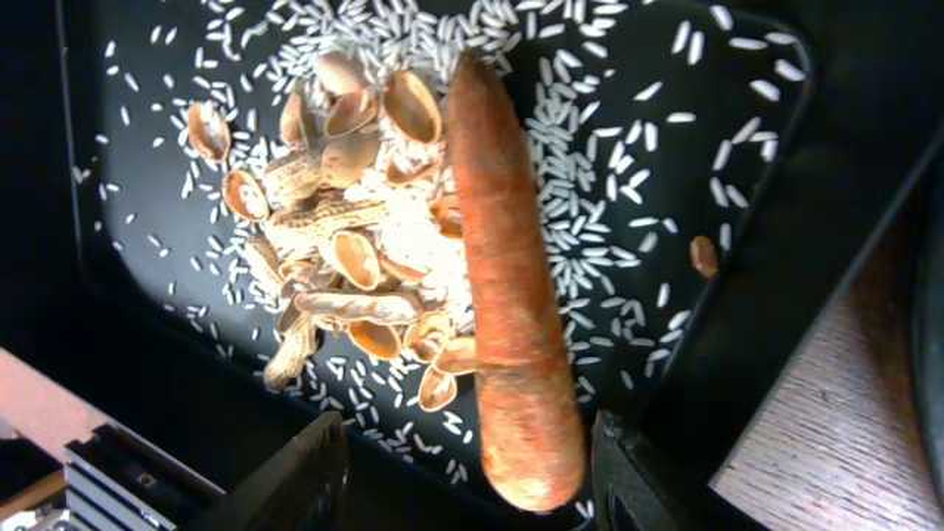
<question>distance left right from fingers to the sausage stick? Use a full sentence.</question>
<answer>The TCP must translate sideways to align with the sausage stick, by 17 millimeters to the right.</answer>
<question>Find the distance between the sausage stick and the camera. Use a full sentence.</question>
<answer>From where the picture was taken, the sausage stick is about 126 millimeters away.</answer>
